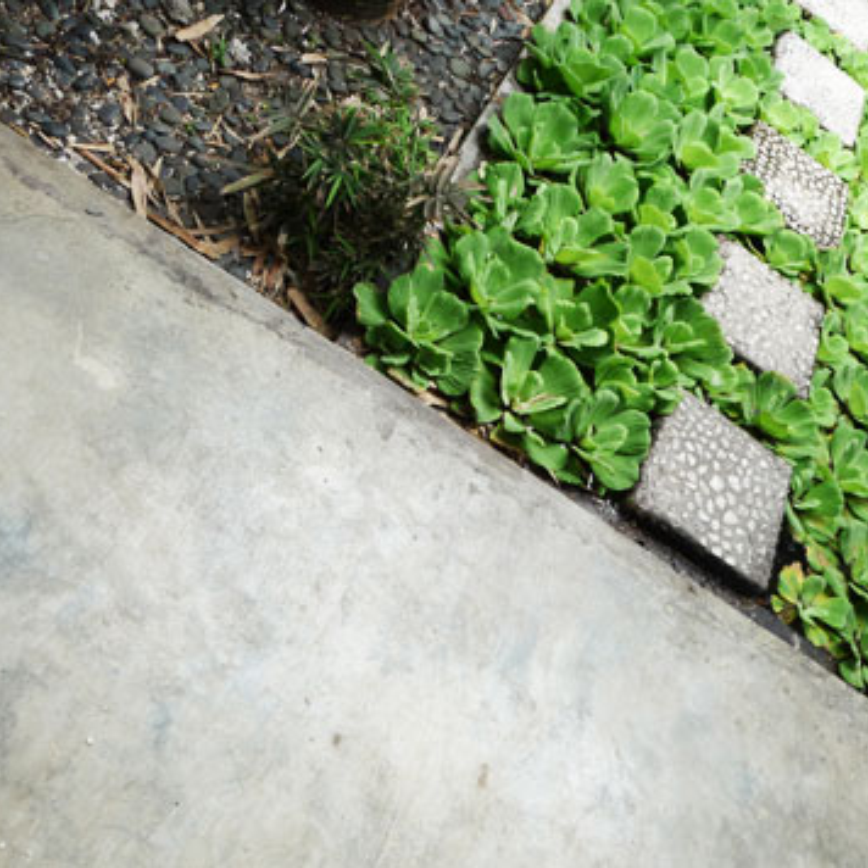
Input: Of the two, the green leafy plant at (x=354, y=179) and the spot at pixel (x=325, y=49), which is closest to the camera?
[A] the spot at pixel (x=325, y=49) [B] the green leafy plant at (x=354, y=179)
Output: [B] the green leafy plant at (x=354, y=179)
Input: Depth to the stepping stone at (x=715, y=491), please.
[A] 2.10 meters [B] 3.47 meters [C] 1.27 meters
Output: [A] 2.10 meters
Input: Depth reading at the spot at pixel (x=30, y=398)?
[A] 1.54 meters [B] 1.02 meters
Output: [A] 1.54 meters
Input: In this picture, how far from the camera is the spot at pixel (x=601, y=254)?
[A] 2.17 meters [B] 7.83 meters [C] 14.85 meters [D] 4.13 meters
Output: [A] 2.17 meters
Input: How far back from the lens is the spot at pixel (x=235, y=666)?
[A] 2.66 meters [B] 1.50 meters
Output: [B] 1.50 meters
